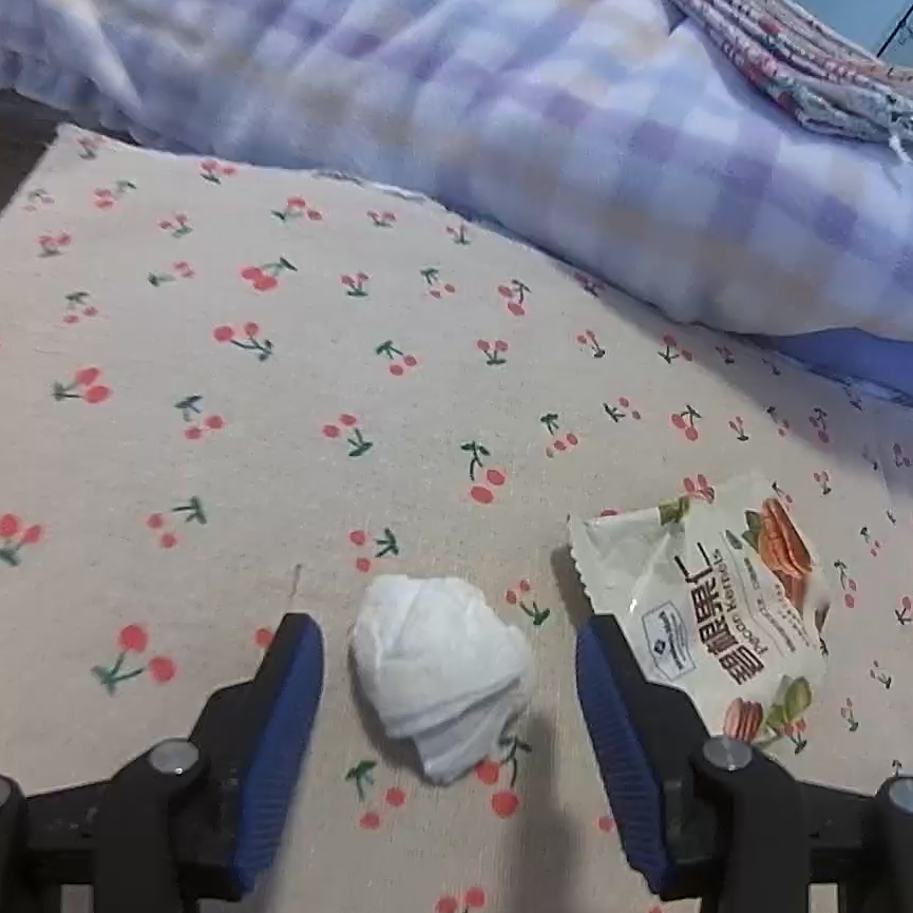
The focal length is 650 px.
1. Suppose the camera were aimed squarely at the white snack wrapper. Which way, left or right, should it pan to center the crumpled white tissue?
left
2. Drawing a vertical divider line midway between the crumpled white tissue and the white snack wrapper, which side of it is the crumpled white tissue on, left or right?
left
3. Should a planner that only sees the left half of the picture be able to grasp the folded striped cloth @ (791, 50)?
no
